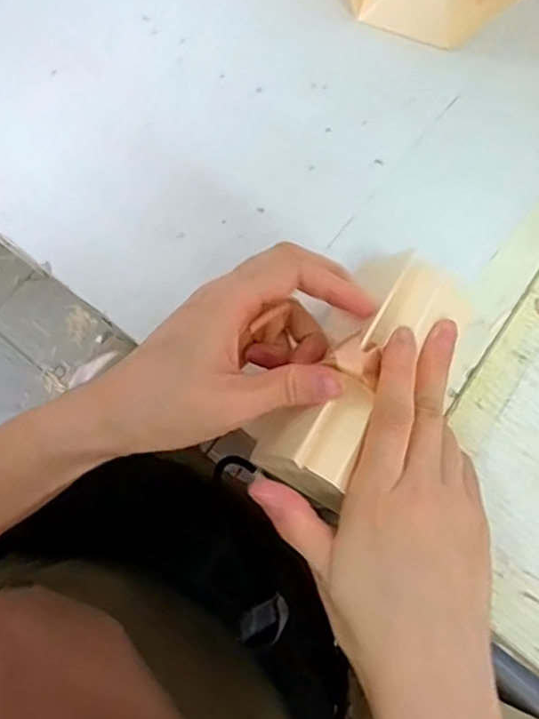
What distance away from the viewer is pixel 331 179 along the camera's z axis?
404 millimetres

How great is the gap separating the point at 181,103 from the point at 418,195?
171mm

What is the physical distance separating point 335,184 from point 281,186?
0.119 ft

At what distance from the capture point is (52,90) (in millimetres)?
397

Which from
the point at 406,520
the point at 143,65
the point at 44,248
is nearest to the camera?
the point at 406,520

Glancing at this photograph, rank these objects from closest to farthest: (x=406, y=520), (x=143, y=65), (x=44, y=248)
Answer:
1. (x=406, y=520)
2. (x=44, y=248)
3. (x=143, y=65)

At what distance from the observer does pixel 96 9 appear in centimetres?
41.1

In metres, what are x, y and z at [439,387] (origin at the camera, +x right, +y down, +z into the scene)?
(0.083, 0.012, 0.316)

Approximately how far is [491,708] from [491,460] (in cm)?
13.3

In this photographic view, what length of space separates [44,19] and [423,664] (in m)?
0.446

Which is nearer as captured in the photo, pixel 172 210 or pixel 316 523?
pixel 316 523

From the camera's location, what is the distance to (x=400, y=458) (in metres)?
0.289

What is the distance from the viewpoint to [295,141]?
0.408 metres

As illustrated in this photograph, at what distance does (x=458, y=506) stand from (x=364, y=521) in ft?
0.143

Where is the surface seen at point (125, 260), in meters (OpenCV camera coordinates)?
(-0.089, -0.062, 0.372)

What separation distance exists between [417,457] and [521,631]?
128 millimetres

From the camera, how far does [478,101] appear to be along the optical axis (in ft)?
1.422

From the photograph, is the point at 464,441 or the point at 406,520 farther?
the point at 464,441

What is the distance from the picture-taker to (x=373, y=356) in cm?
30.6

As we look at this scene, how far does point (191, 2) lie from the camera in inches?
16.71

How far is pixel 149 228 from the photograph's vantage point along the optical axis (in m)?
0.380

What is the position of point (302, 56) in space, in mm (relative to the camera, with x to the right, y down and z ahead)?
(23, -217, 424)
